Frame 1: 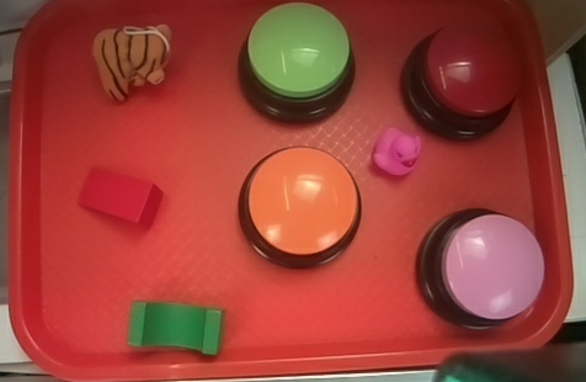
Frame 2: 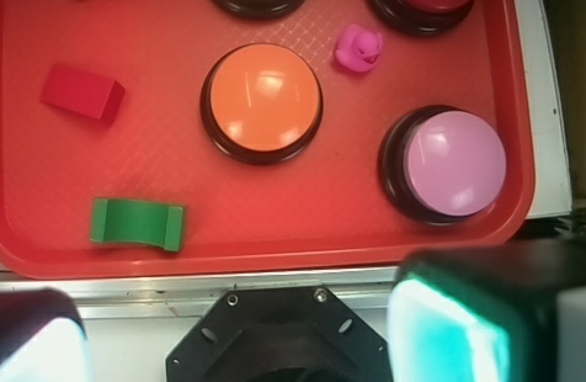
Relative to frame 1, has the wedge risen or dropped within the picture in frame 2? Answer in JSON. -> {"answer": "risen"}
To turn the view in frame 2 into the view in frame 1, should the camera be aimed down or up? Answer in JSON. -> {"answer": "up"}
